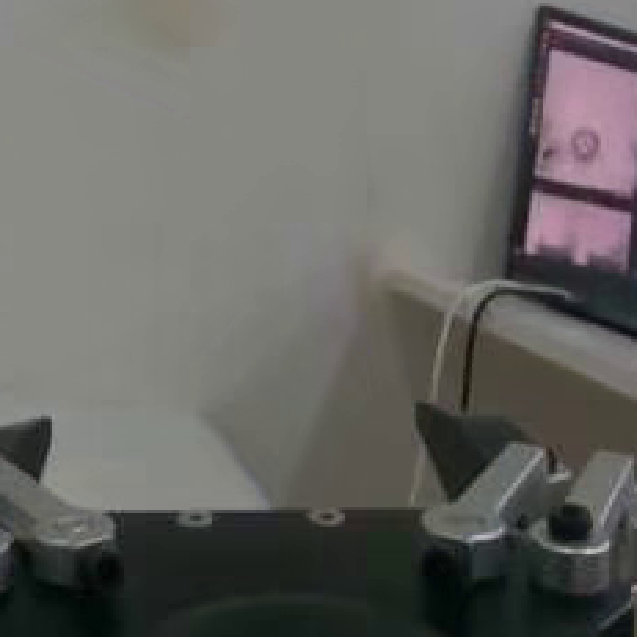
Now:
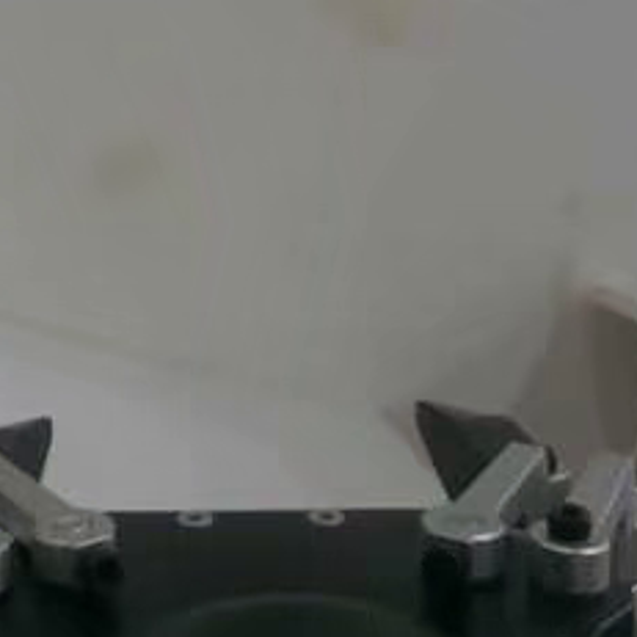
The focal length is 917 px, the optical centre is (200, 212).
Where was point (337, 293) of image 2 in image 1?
[146, 303]
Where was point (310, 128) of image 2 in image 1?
[103, 142]
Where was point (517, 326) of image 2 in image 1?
[323, 318]
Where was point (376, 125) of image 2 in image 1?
[169, 135]
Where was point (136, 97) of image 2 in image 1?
out of view
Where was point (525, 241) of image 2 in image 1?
[324, 235]
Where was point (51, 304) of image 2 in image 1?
out of view
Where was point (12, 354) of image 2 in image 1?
out of view
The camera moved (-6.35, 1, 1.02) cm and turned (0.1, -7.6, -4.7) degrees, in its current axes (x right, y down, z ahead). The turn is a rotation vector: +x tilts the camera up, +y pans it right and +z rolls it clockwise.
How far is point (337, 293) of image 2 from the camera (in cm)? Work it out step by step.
Same point in image 1: (146, 303)
Lens distortion: small
With the camera's turn undone = (146, 303) rotated by (-0.1, 7.6, 4.7) degrees = (260, 305)
Shift in x = 260 − 337 = -77 px
Pixels from centre = 260 − 200 = 60 px
Depth = (focal length × move right − pixels from centre × move ahead) ÷ shift = (917 × (-6.35) − 60 × 1.02) ÷ (-77) = (-5822.95 − 61.2) ÷ (-77) = -5884.15 ÷ (-77) = 76.4 cm
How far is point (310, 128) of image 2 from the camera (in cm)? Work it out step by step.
Same point in image 1: (103, 142)
Lens distortion: small
With the camera's turn undone = (103, 142) rotated by (-0.1, 7.6, 4.7) degrees = (231, 141)
Shift in x = 231 − 310 = -79 px
Pixels from centre = 231 − 200 = 31 px
Depth = (focal length × move right − pixels from centre × move ahead) ÷ shift = (917 × (-6.35) − 31 × 1.02) ÷ (-79) = (-5822.95 − 31.62) ÷ (-79) = -5854.57 ÷ (-79) = 74.1 cm
